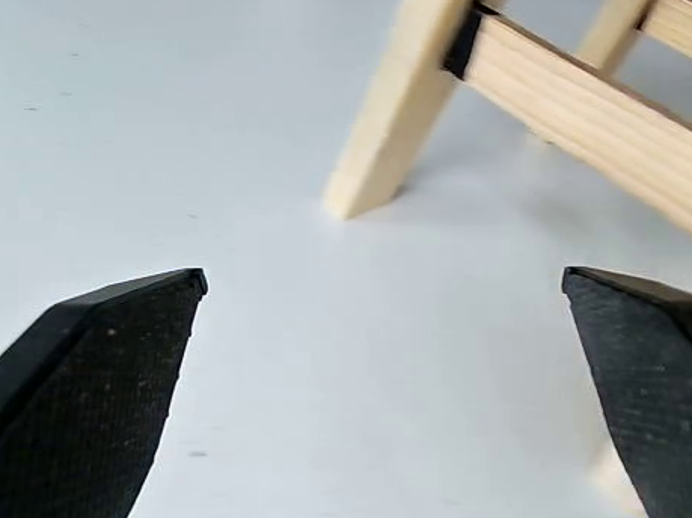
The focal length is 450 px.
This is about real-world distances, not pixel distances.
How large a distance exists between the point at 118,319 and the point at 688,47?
35.7 cm

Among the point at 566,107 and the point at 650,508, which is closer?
the point at 650,508

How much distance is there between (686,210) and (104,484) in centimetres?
17.7

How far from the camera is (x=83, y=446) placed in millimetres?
65

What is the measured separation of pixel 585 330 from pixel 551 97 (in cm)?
11.3

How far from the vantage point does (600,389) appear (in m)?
0.083

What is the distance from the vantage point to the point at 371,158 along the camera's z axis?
22.0cm

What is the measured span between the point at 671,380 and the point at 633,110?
12.2cm

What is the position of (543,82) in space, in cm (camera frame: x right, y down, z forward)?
(7.4, -6.7, 16.7)

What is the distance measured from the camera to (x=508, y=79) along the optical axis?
0.575ft

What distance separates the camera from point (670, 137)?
146 mm

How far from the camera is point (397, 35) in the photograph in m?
0.191

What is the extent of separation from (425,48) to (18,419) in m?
0.181

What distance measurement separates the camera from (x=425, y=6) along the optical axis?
0.584 feet

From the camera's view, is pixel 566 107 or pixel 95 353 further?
pixel 566 107

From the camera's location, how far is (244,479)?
0.152 m

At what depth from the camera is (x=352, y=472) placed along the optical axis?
0.159 metres

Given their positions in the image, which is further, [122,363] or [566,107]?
[566,107]

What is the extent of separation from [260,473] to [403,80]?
163 millimetres

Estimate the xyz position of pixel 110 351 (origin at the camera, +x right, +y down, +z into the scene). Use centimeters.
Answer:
(-3.5, 1.4, 7.1)

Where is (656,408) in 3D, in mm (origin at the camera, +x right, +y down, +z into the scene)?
(47, 22, 67)
